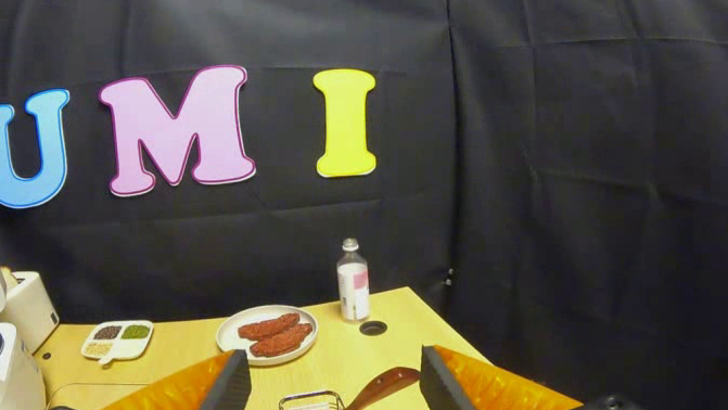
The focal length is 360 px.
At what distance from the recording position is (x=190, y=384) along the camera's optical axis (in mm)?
100

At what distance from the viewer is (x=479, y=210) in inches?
39.70

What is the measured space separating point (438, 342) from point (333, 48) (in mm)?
823

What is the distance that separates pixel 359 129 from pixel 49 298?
3.155ft

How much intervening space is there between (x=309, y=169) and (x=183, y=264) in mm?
416

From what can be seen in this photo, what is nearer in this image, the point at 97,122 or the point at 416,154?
the point at 97,122

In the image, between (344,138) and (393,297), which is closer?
(393,297)

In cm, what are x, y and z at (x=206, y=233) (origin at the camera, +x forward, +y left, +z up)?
(77.4, 37.7, -8.0)

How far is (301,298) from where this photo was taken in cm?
89.8

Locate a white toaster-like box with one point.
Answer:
(27, 309)

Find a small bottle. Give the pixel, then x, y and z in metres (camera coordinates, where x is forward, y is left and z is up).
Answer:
(352, 281), at (0.668, 0.022, -0.171)

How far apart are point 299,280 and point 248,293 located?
141 mm

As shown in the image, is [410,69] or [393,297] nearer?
[393,297]

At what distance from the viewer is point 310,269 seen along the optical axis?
0.896m

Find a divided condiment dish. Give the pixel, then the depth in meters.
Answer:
[118,338], 0.560 meters

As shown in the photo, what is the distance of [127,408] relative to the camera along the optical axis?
7.4 centimetres

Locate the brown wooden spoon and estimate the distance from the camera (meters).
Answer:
(354, 407), 0.305 meters

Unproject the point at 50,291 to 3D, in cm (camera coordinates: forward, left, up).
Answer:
(60.6, 81.3, -26.7)

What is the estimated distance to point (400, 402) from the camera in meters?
0.438

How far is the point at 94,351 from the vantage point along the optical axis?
19.57 inches

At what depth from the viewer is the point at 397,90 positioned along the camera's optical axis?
3.039ft
